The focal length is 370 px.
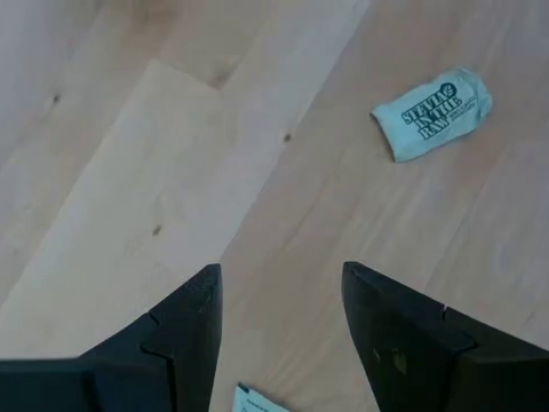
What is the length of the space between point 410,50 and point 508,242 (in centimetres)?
11.2

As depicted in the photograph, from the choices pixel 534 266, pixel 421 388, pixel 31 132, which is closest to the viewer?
pixel 421 388

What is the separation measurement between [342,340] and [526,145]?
0.14 metres

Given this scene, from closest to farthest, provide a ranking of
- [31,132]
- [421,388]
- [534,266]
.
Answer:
[421,388]
[534,266]
[31,132]

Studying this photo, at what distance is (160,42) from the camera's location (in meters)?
0.22

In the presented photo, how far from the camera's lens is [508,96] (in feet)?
0.67

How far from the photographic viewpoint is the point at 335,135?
20.4cm

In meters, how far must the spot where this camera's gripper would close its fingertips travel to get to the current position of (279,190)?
0.10

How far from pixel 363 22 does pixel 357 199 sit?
0.10 meters

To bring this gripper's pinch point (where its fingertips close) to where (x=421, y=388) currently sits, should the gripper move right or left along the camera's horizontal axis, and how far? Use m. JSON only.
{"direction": "right", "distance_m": 0.026}

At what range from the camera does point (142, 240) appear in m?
0.20

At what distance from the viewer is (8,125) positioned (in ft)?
0.70

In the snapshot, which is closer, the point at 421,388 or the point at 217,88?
the point at 421,388

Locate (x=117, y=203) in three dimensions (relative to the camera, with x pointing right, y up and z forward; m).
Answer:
(-0.090, 0.002, 0.205)

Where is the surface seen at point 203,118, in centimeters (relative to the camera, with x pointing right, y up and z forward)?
(-4.1, 5.0, 20.9)

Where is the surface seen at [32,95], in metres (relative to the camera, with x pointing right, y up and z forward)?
(-0.149, 0.068, 0.217)

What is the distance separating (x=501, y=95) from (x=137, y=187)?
0.663 feet

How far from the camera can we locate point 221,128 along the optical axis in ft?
0.68

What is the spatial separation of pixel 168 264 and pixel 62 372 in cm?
17.0

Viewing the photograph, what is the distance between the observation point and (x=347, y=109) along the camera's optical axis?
0.676 ft

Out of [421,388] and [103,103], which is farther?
[103,103]

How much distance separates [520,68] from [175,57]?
0.19m

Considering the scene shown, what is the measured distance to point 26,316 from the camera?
0.20 m

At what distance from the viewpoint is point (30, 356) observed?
194 millimetres

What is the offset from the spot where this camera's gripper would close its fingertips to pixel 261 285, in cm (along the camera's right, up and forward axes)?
(-0.9, -2.2, 8.5)

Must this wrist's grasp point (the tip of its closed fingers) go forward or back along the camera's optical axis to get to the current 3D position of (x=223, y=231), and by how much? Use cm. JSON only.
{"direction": "forward", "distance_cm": 9.0}
